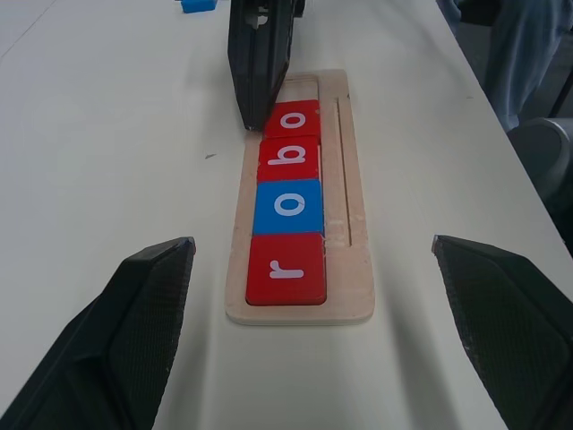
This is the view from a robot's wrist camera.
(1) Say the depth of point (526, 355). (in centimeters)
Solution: That's 6.6 cm.
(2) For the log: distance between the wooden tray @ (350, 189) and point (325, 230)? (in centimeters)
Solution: I'd say 2.5 cm.
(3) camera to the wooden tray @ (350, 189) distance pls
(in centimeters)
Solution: Around 15.5 cm.
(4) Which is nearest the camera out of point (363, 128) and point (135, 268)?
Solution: Pretty sure it's point (135, 268).
